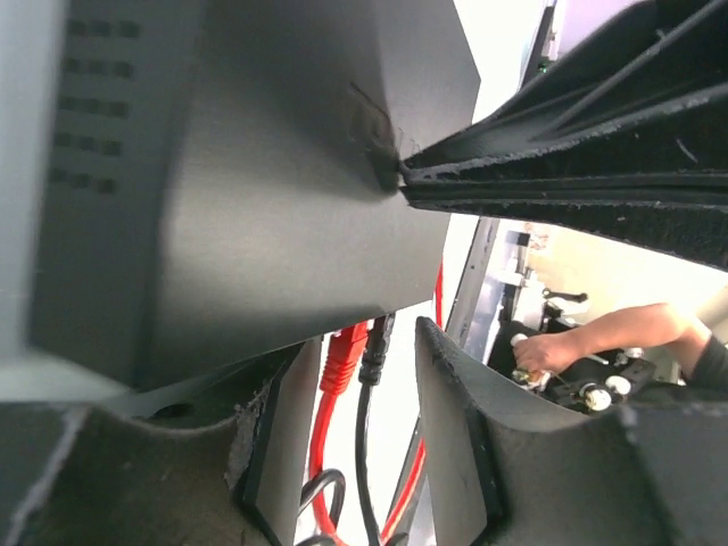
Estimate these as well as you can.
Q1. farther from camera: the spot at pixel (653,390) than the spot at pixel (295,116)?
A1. Yes

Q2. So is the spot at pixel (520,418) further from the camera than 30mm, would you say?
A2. Yes

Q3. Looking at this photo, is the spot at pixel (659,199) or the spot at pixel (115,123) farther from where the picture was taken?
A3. spot at pixel (659,199)

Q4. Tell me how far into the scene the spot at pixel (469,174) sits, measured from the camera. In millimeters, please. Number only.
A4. 118

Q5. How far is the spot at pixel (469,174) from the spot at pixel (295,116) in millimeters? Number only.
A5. 54

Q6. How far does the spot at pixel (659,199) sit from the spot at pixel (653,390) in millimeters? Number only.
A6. 1058

